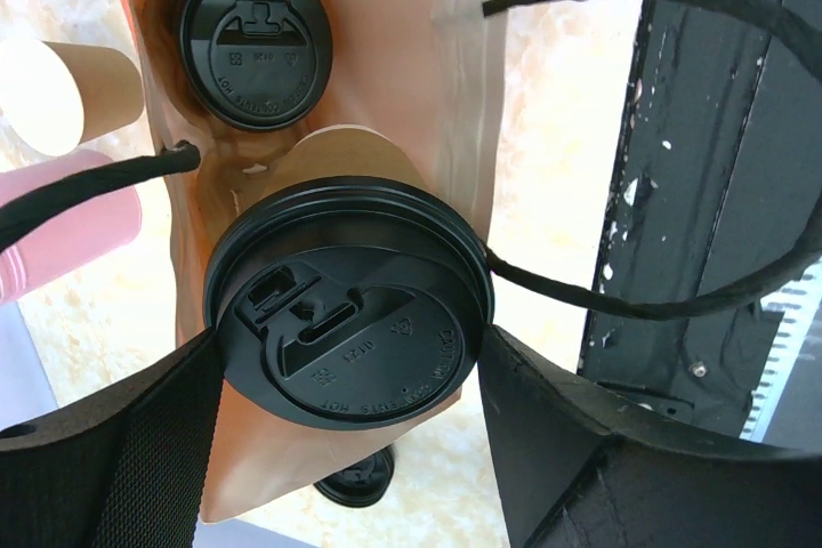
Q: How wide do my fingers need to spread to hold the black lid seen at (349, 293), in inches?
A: 3 inches
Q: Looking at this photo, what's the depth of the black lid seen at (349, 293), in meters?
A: 0.13 meters
